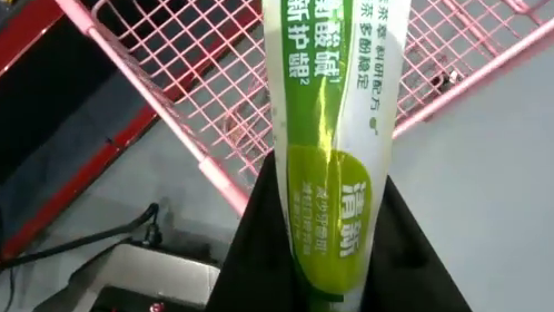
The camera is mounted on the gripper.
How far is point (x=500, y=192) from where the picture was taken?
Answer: approx. 95.2 cm
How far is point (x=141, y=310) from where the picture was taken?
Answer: approx. 78.2 cm
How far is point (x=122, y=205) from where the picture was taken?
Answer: approx. 105.6 cm
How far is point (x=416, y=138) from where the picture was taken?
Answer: approx. 97.8 cm
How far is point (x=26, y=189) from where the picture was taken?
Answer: approx. 97.9 cm
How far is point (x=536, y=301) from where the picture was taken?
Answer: approx. 92.9 cm
